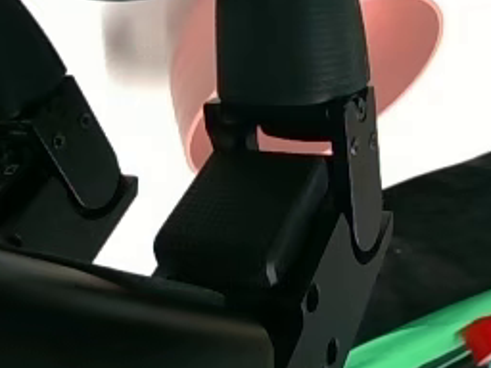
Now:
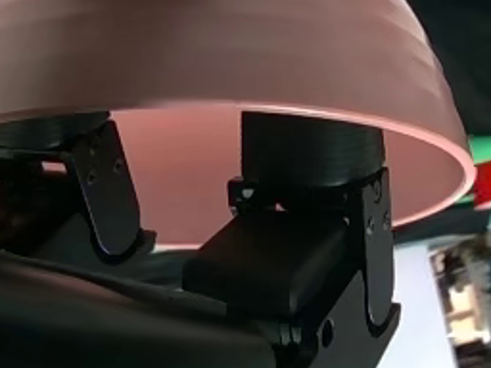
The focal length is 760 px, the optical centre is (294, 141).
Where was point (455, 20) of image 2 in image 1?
[408, 207]
